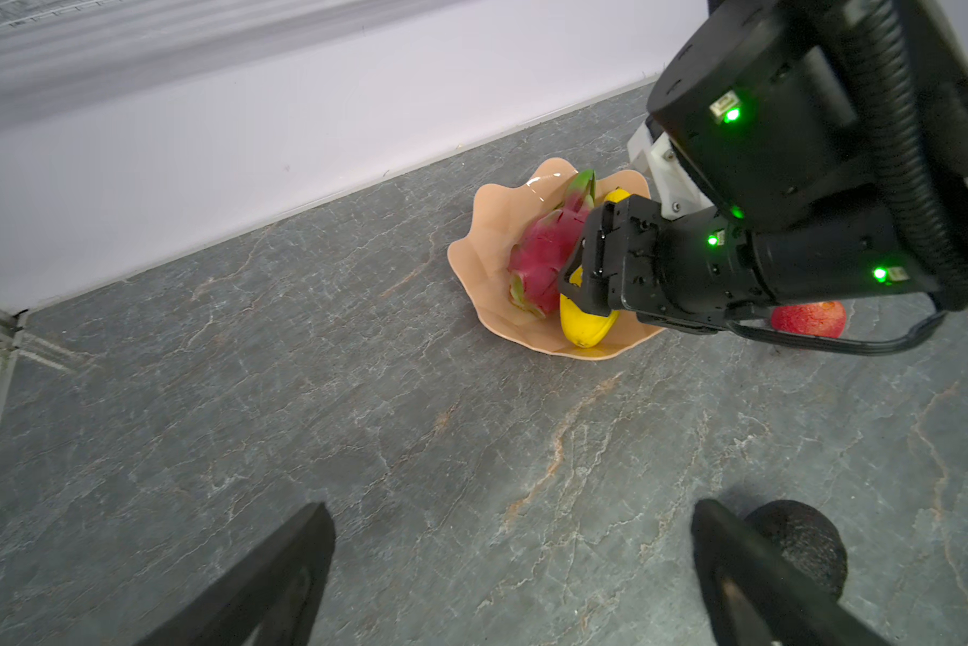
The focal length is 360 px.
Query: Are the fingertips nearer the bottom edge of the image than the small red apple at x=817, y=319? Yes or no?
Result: Yes.
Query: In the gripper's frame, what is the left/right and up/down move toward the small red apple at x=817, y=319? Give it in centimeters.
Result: Right: 29.9 centimeters; down: 6.5 centimeters.
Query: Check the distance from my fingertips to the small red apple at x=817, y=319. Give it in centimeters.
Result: 38.8 centimeters.
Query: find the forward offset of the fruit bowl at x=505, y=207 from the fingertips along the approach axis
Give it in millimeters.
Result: 384 millimeters.
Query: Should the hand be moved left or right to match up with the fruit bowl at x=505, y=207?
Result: Right.
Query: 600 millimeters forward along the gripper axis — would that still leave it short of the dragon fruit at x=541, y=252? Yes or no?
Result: No.
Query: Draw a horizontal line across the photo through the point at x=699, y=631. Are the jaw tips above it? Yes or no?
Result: Yes.
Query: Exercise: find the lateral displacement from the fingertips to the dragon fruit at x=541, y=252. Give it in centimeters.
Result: Right: 4.2 centimeters.
